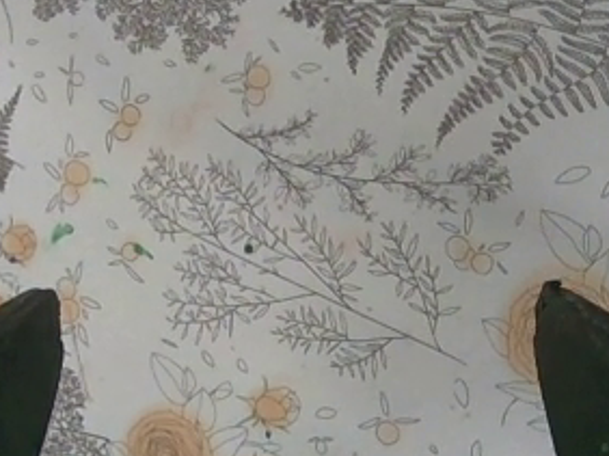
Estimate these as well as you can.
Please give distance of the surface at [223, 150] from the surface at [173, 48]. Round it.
about 5 centimeters

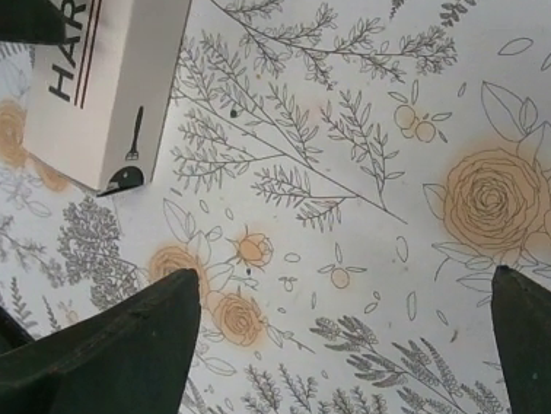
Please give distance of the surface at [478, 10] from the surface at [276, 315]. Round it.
about 16 centimeters

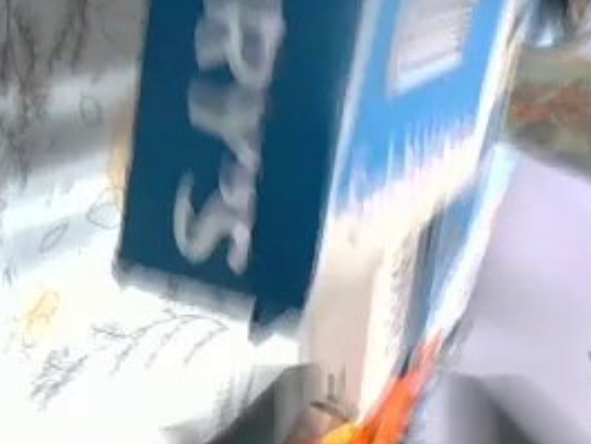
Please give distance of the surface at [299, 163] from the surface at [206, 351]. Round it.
about 19 centimeters

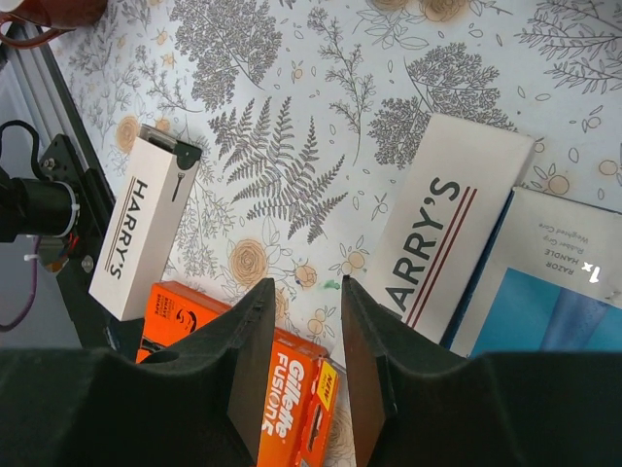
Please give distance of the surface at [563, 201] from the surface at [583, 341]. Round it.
about 7 centimeters

